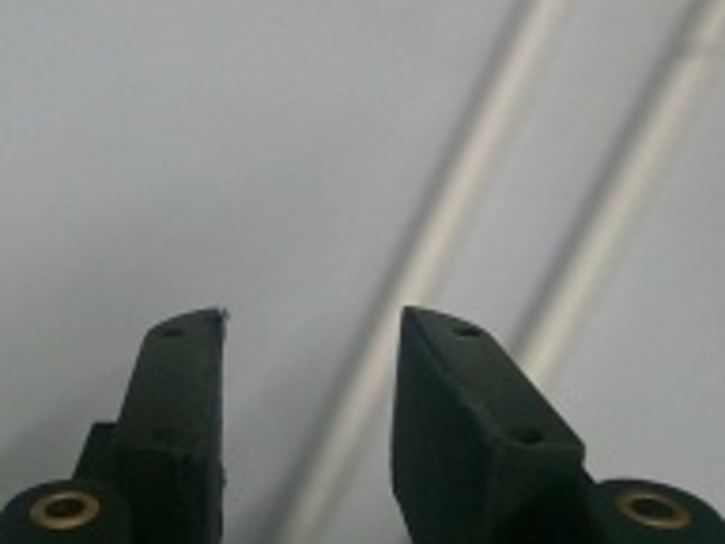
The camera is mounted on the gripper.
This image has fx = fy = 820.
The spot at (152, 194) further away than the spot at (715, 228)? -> No
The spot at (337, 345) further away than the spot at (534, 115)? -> No
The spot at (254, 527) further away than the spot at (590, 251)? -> No
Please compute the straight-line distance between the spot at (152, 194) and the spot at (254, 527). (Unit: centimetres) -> That's roughly 6.9 centimeters.
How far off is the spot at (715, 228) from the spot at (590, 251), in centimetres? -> Best guess: 3.1 centimeters.
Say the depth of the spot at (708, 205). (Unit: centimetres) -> About 19.3 centimeters.
